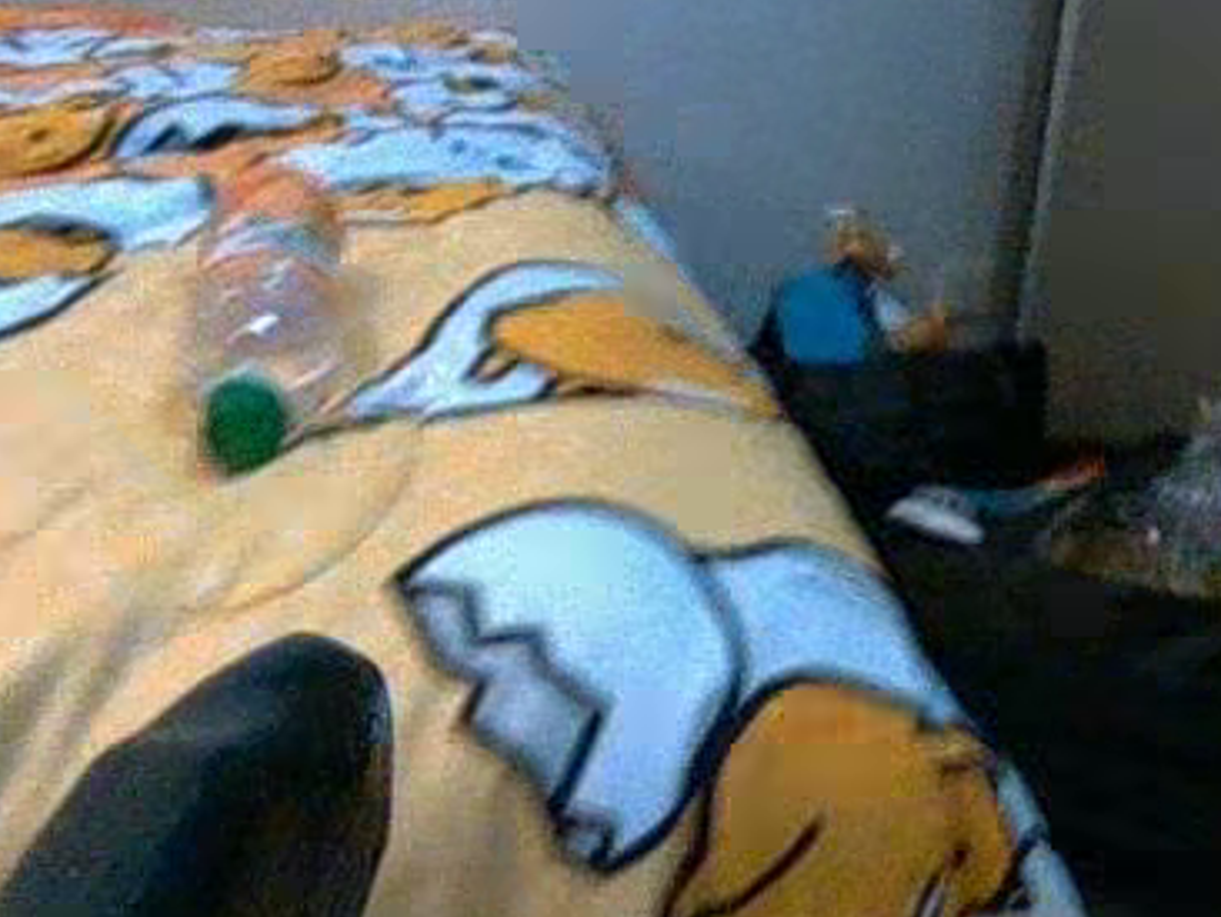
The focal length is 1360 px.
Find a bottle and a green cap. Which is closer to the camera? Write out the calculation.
Bottle: at (268, 315), depth ≈ 49.4 cm
Green cap: at (245, 415), depth ≈ 44.0 cm
Compare the depths: 44.0 < 49.4
Answer: green cap
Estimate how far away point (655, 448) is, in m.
0.475
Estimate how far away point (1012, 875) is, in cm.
45.7
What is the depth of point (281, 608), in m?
0.392
